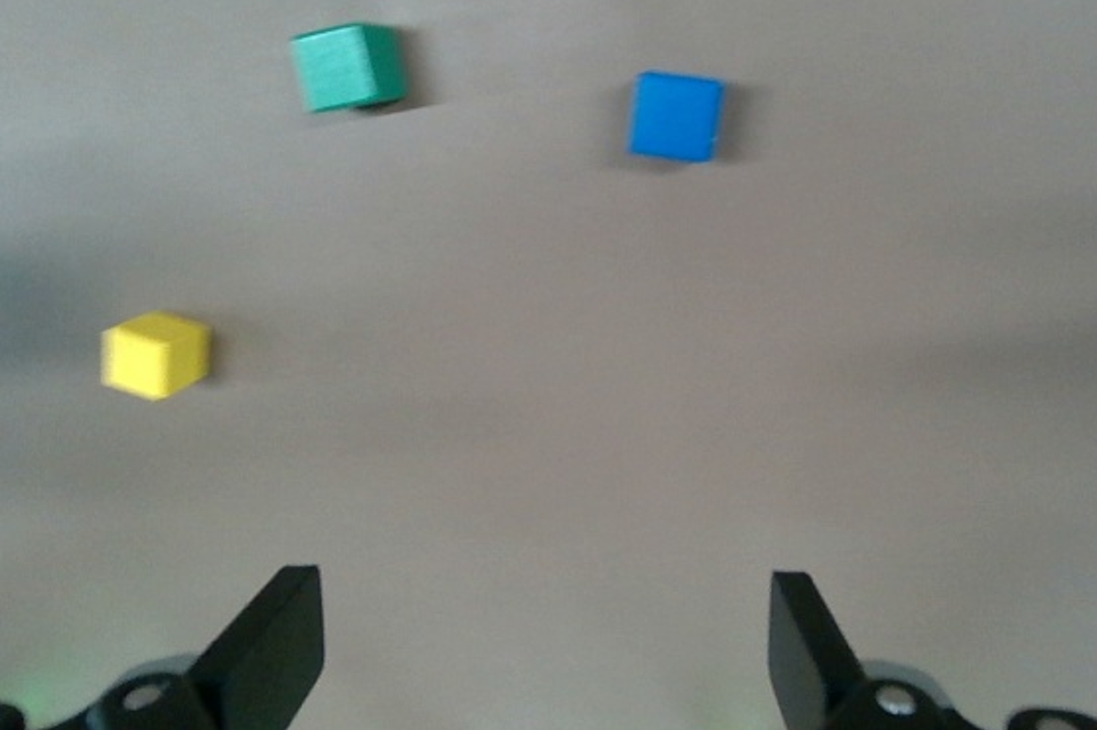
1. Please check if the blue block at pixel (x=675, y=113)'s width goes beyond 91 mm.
No
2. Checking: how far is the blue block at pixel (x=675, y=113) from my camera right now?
463 mm
